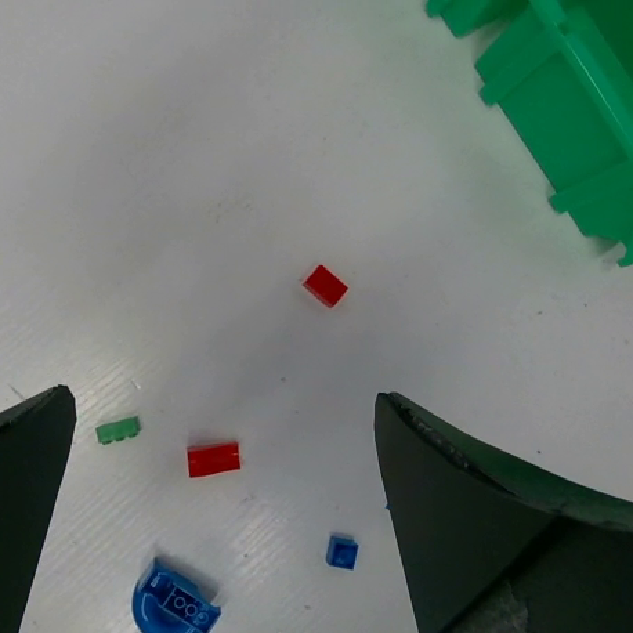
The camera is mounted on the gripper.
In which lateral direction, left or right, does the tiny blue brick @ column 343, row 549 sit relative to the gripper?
Right.
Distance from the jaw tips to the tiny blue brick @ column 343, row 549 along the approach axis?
About 2.9 centimeters.
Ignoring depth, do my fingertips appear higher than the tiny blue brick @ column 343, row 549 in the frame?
Yes.
